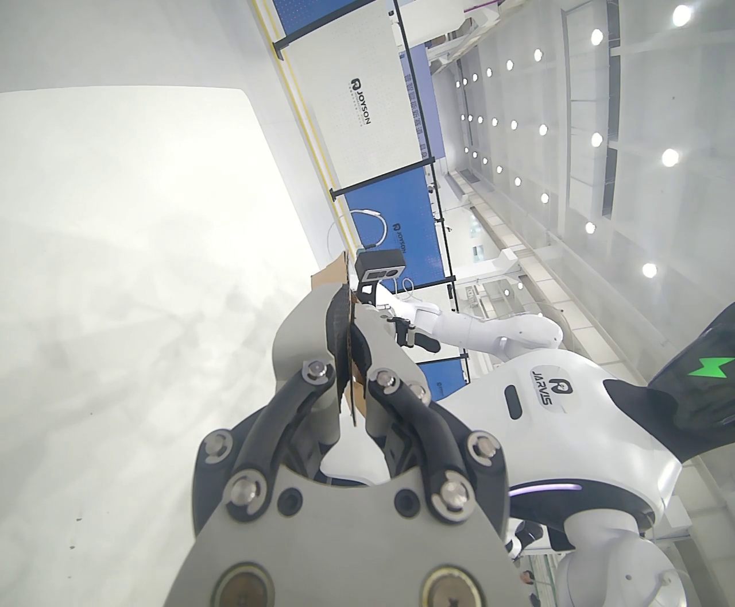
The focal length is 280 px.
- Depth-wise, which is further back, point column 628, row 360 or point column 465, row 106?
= point column 465, row 106
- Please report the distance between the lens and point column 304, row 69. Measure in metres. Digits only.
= 2.533
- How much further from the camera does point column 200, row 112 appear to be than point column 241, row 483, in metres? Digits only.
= 0.424
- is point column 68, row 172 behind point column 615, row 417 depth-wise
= no
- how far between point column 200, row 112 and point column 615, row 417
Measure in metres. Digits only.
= 0.864
